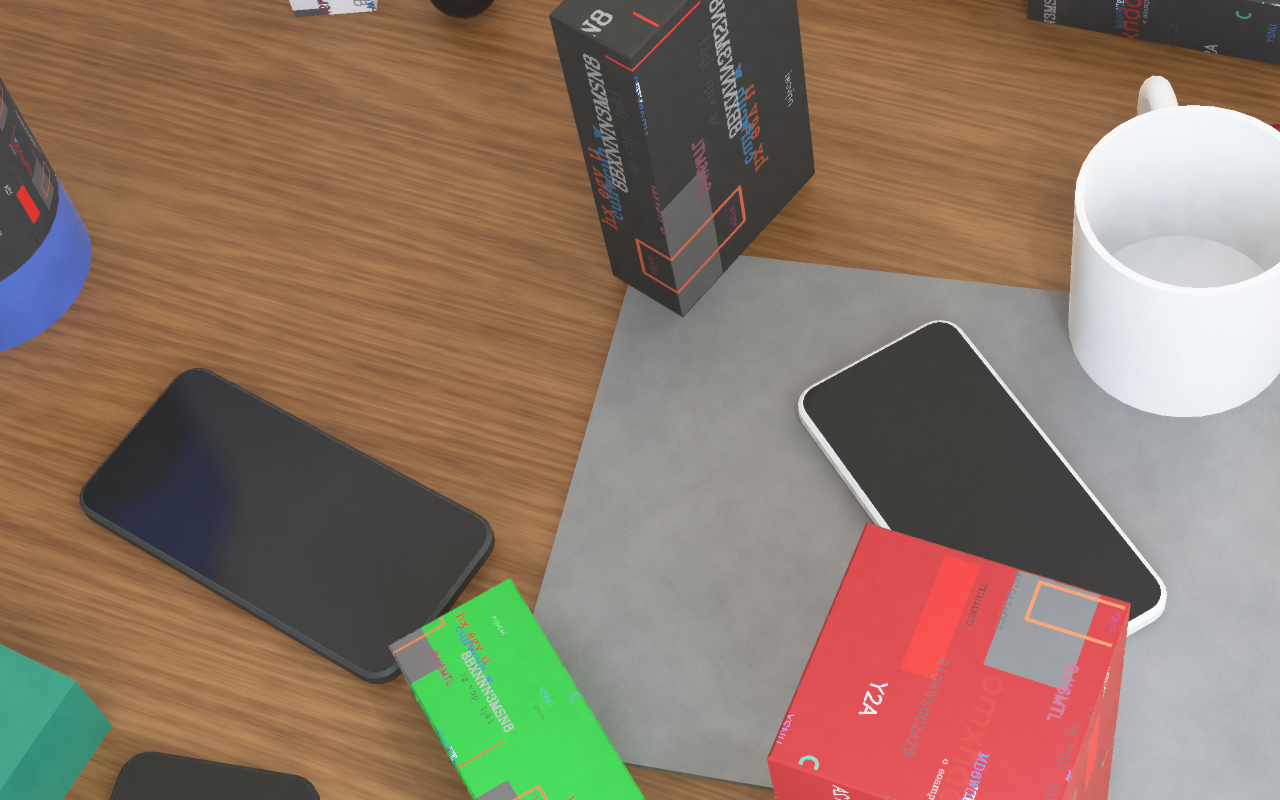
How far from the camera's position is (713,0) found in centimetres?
77.9

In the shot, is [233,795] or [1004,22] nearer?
[233,795]

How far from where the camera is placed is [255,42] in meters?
1.003

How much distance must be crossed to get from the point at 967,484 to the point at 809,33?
0.801 ft

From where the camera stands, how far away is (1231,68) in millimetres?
920

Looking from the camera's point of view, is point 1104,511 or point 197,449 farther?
point 197,449

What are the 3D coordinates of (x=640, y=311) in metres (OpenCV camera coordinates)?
(0.000, -0.036, 0.891)

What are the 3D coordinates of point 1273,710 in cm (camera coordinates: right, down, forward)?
(22.0, 10.8, 76.4)

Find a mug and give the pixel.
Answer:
[1179,231]

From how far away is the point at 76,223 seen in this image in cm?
93.5

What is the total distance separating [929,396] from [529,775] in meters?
0.218

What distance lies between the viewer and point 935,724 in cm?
55.8

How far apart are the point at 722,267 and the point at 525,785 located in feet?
0.808

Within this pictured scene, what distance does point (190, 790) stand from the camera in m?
0.797

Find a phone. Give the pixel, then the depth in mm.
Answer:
(287, 522), 852 mm

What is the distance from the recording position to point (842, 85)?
94.3 cm

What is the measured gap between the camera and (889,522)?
0.814 meters

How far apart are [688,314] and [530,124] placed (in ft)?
0.421

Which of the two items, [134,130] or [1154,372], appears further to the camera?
[134,130]
